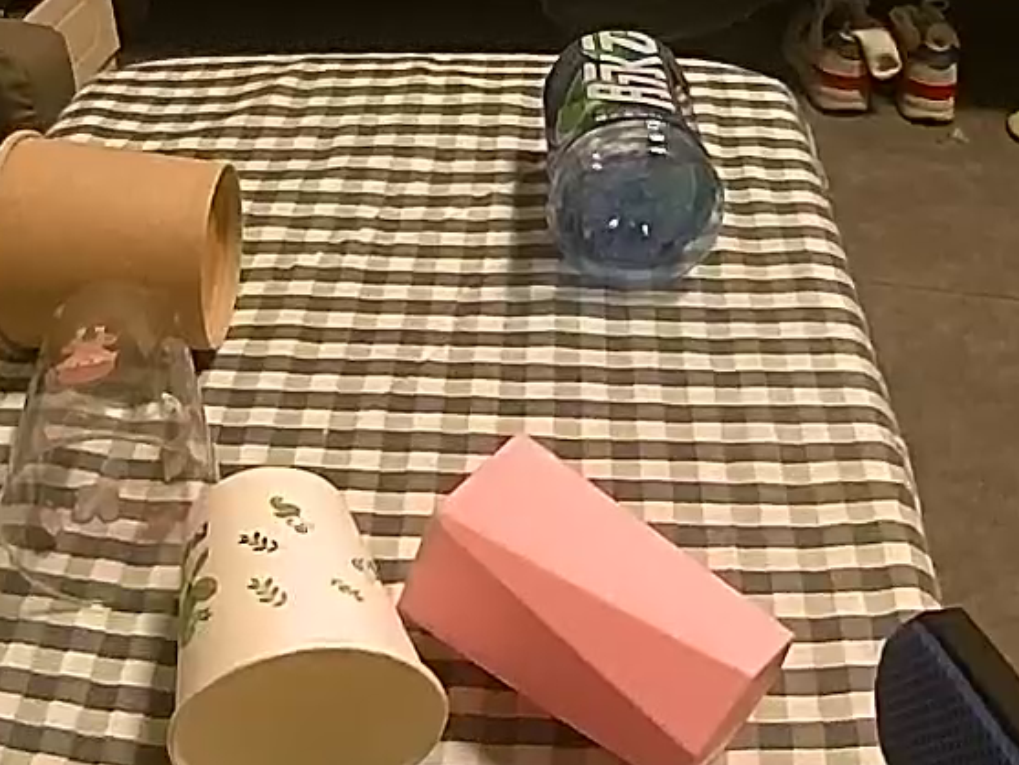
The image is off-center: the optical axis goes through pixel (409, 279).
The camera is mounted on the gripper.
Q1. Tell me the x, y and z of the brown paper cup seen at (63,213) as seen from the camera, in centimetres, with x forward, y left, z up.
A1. (39.9, 12.8, 2.5)

